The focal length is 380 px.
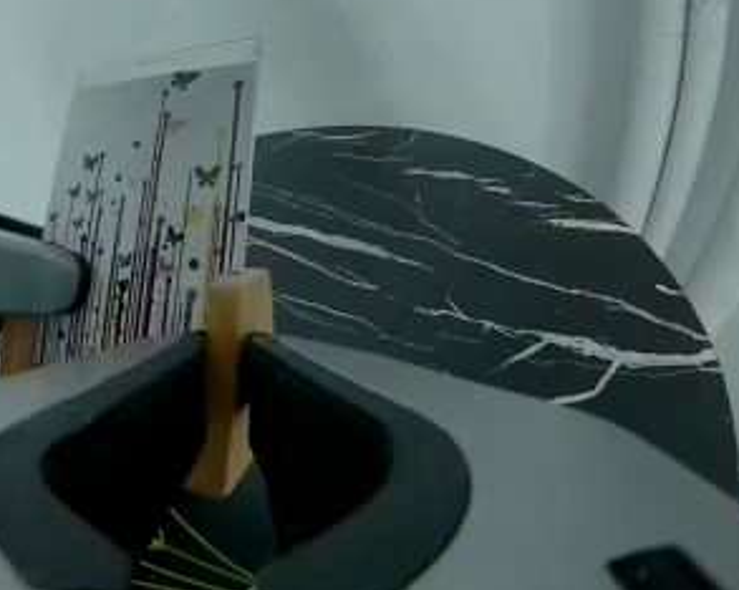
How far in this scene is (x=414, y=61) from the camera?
568mm

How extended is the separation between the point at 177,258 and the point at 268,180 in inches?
15.88

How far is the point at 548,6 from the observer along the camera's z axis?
573 mm

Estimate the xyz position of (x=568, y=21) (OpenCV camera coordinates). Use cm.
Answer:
(41.5, -46.0, 60.5)

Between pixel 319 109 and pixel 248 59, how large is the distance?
513 millimetres

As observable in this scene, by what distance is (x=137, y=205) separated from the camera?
11.1 cm

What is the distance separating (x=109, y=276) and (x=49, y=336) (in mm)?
38

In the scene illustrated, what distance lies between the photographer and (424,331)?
0.320 metres

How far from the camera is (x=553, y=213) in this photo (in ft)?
1.266

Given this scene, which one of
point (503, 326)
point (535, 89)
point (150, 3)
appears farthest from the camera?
point (535, 89)

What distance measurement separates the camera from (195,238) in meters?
0.112

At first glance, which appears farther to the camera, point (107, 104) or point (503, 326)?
point (503, 326)

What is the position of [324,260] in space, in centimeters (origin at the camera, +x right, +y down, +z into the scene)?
(-4.3, -3.2, 37.9)

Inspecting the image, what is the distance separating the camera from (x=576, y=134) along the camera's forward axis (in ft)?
2.611

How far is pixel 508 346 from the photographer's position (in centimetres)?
30.4

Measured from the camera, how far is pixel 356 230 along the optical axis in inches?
15.83

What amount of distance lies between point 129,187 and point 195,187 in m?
0.026

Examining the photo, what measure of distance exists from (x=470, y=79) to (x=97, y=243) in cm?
68.5

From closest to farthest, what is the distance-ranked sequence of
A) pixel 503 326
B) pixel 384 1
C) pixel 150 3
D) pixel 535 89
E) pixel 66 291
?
1. pixel 66 291
2. pixel 503 326
3. pixel 150 3
4. pixel 384 1
5. pixel 535 89

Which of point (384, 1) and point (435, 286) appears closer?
point (435, 286)

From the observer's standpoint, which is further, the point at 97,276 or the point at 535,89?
the point at 535,89

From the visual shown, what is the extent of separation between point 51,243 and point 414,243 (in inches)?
12.60

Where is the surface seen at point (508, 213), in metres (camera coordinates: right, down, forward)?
(0.141, -0.075, 0.393)
